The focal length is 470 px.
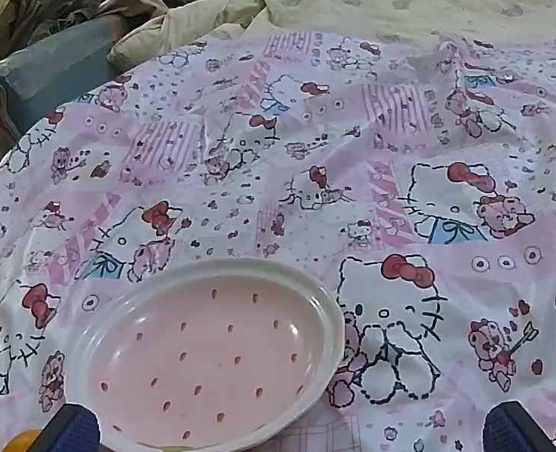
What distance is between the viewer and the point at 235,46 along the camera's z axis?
0.846 m

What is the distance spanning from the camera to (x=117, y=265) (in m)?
0.423

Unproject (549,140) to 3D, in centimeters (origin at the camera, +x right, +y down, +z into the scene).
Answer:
(29.0, -9.9, 43.5)

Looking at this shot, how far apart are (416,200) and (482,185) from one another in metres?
0.068

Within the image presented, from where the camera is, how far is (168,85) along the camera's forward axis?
735 mm

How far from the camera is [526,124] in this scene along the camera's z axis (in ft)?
1.631

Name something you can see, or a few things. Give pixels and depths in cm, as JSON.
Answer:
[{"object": "pink-and-white cartoon-print cloth", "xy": [537, 195], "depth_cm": 37.3}]

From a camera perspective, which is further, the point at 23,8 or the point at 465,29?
the point at 465,29

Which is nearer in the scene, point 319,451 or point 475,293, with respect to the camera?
point 319,451

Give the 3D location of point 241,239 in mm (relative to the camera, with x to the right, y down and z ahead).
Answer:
(-33, 12, 416)

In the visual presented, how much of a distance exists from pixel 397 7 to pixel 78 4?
829 mm

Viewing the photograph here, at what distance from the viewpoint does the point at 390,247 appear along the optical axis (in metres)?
0.375

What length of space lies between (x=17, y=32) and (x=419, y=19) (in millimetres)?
941

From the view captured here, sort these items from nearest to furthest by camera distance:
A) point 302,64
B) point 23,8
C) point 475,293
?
point 475,293
point 302,64
point 23,8

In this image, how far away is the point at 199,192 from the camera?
0.522m

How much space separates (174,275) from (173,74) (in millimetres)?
488

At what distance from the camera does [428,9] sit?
1.104m

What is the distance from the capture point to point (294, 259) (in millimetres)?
399
